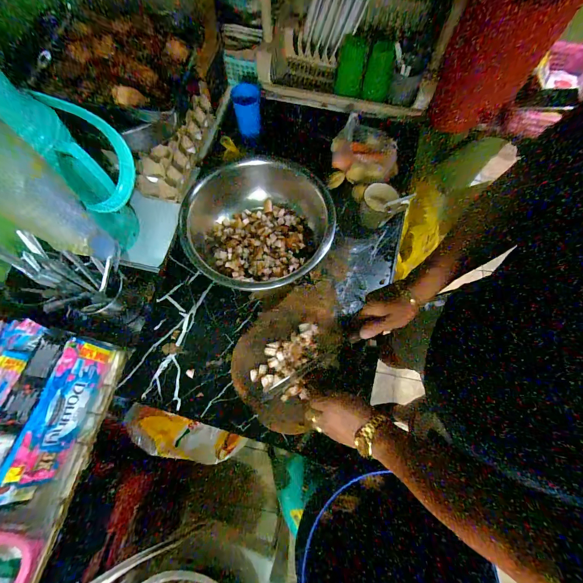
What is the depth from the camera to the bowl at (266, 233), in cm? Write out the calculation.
Edges: (178, 225), (336, 225)
Real size across the view ≈ 39.3 cm
Size in the image = 336 − 178 = 158 px
Focal length ≈ 300 px
Depth = focal length × real size ÷ size in the image = 300 × 39.3 ÷ 158 = 74.6 cm
